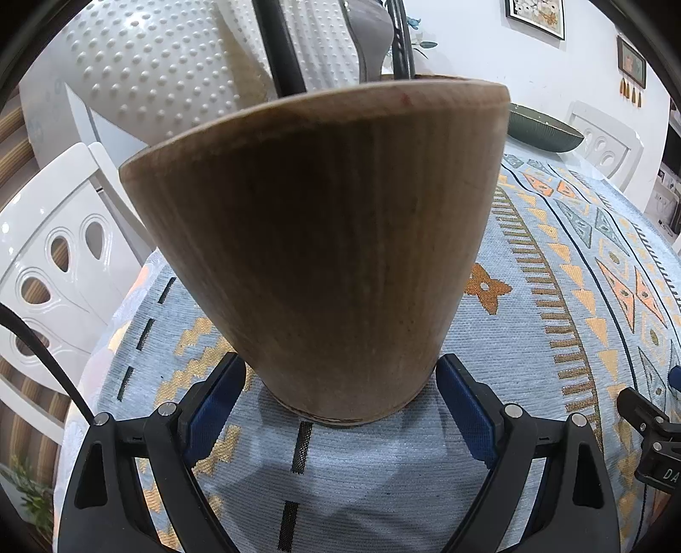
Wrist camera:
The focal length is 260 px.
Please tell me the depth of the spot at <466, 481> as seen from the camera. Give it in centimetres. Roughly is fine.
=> 13 cm
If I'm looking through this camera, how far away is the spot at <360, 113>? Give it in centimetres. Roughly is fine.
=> 3 cm
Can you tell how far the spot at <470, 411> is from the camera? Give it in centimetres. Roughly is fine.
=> 8 cm
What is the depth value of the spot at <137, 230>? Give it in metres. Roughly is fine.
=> 0.67 m
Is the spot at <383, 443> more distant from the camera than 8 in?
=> no
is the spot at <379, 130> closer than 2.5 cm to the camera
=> no
